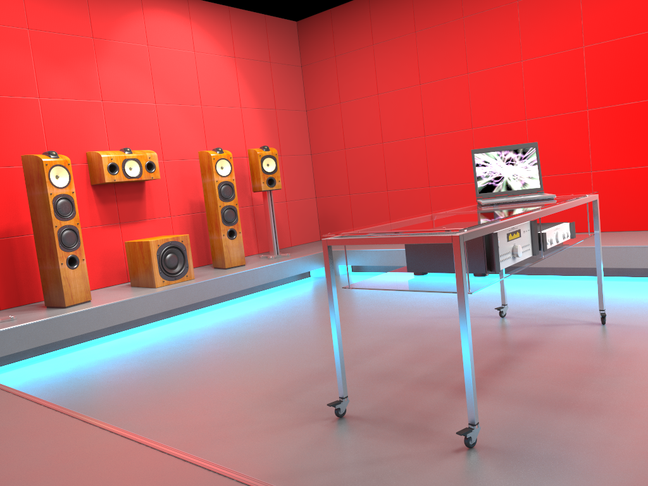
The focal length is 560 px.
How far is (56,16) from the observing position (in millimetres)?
4288

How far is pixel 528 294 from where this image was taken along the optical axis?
148 inches

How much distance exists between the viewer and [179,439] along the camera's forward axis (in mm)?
2069

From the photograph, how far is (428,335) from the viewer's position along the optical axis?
10.0 feet

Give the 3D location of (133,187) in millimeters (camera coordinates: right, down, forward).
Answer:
(-1616, -469, 4754)

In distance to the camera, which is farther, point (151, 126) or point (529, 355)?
point (151, 126)

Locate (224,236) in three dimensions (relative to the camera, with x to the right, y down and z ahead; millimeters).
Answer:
(-854, -52, 4839)

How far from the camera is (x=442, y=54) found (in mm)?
5276

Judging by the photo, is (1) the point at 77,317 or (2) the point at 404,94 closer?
(1) the point at 77,317

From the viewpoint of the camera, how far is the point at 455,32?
5.16 m

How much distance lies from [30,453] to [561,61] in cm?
463

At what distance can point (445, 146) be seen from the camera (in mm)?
5391

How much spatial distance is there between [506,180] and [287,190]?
11.6 feet

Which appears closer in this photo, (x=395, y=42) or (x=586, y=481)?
(x=586, y=481)

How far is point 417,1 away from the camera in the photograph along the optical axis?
536cm

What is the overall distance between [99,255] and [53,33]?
5.68 ft

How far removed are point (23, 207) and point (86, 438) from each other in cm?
307

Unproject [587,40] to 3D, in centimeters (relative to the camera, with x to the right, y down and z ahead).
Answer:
(210, -162, 447)

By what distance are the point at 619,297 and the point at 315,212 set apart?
12.1ft

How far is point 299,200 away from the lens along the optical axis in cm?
632

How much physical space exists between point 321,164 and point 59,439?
5.11 meters

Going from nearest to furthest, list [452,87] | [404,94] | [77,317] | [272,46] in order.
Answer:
[77,317]
[452,87]
[404,94]
[272,46]

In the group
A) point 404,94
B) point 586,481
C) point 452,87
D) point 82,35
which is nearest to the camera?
point 586,481
